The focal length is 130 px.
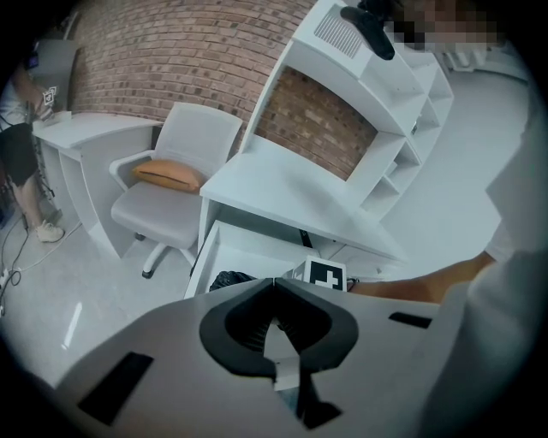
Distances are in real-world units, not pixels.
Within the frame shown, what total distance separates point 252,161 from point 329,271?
17.58 inches

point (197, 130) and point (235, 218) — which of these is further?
point (197, 130)

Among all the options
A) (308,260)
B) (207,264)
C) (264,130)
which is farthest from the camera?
(264,130)

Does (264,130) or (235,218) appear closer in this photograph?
(235,218)

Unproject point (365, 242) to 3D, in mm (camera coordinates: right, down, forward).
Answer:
(292, 82, 357)

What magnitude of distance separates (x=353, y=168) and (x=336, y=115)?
1.337ft

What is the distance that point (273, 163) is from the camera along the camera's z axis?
56.2 cm

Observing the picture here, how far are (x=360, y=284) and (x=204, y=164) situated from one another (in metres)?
0.836

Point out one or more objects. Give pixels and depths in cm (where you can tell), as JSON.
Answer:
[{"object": "orange cushion", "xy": [167, 176], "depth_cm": 52.4}, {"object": "white desk", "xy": [291, 189], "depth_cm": 40.0}, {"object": "pale chair", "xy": [184, 141], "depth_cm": 59.2}, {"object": "brick wall", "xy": [163, 43]}]

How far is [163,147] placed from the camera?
0.557 meters

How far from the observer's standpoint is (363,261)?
1.312 feet

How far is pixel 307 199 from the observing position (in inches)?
15.48

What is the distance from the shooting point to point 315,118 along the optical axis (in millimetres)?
652

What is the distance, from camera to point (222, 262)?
33.1 centimetres

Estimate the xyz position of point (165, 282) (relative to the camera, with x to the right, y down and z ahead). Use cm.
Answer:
(-64.3, 39.8, 59.6)

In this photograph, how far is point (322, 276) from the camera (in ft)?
0.505

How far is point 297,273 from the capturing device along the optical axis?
0.599 ft

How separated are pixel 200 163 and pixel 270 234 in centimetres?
57.7
